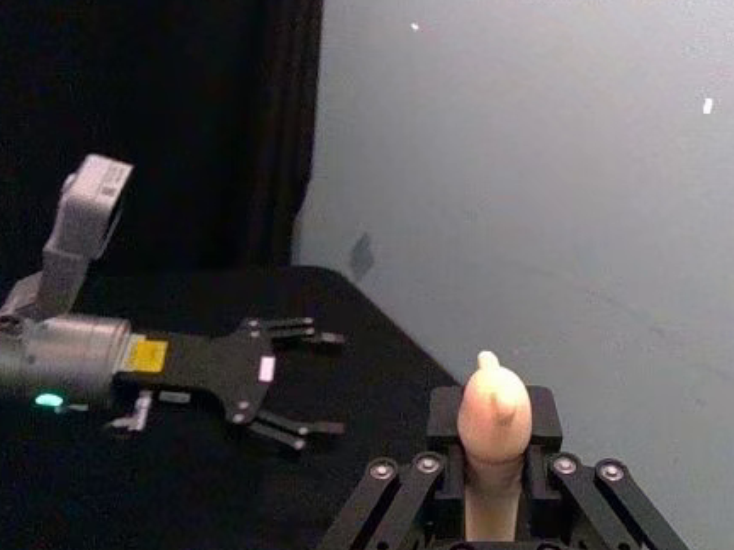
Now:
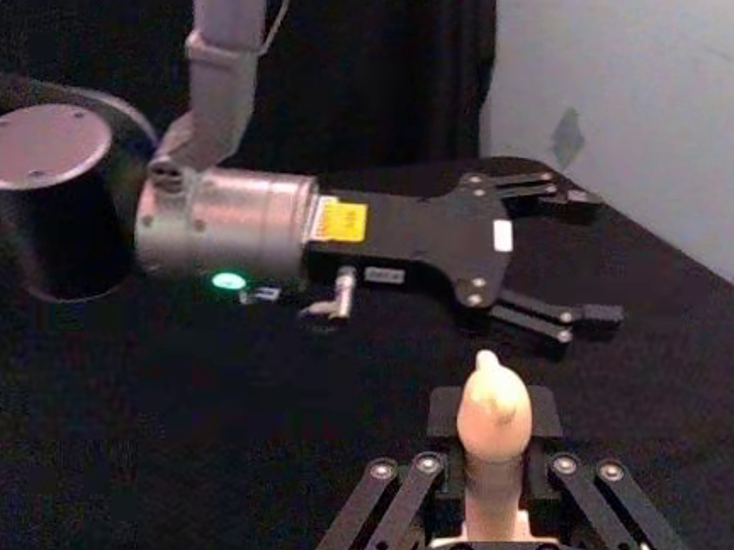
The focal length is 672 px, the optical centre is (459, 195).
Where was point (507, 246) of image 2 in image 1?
[268, 377]
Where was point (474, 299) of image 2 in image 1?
[238, 417]
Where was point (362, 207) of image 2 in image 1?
[163, 344]
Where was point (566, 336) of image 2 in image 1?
[300, 445]
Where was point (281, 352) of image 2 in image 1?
[82, 448]
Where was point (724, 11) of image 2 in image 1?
[472, 183]
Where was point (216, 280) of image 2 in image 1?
[39, 399]
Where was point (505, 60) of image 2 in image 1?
[318, 181]
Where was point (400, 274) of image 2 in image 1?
[187, 396]
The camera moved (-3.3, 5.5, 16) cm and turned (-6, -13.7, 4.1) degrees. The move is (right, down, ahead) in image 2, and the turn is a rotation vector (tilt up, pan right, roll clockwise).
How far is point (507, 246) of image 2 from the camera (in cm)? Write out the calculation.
In image 1: (268, 377)
Lens distortion: small
With the camera's turn undone = (268, 377) rotated by (6, 13.7, -4.1) degrees = (446, 305)
Parallax in x = 446 - 507 = -61 px
Pixels from centre = 446 - 459 = -13 px
Depth = (focal length * move right - pixels from centre * move ahead) / parallax = (672 * (-3.3) - (-13) * 16) / (-61) = (-2217.6 - (-208)) / (-61) = -2009.6 / (-61) = 32.9 cm
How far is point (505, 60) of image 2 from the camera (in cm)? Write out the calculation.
In image 1: (318, 181)
Lens distortion: small
With the camera's turn undone = (318, 181) rotated by (6, 13.7, -4.1) degrees = (477, 115)
Parallax in y = 115 - 60 = 55 px
Pixels from centre = 115 - 195 = -80 px
Depth = (focal length * move down - pixels from centre * move ahead) / parallax = (672 * 5.5 - (-80) * 16) / 55 = (3696 - (-1280)) / 55 = 4976 / 55 = 90.5 cm
